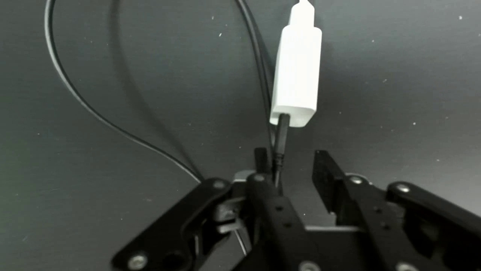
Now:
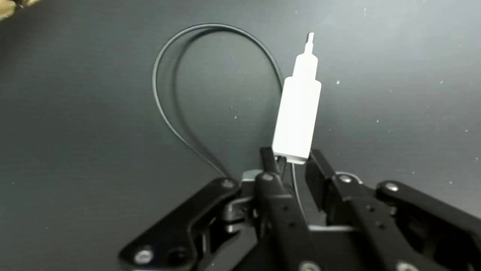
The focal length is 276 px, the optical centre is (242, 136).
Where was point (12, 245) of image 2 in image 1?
out of view
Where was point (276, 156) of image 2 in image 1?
moved
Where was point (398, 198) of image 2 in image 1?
on the gripper
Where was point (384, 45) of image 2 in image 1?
out of view
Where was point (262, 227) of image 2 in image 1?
on the gripper
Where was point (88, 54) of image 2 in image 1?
out of view
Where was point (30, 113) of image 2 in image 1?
out of view
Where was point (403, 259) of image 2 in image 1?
on the gripper
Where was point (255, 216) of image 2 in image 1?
on the gripper
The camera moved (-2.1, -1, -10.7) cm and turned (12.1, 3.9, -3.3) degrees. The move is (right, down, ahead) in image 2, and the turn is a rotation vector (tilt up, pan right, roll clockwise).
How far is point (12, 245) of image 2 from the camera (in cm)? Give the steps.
In image 1: out of view, so can't triangulate
Depth by eye ≈ 44.2 cm
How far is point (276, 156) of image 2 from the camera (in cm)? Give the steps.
In image 1: it moved, so can't triangulate
Depth by eye ≈ 17.2 cm
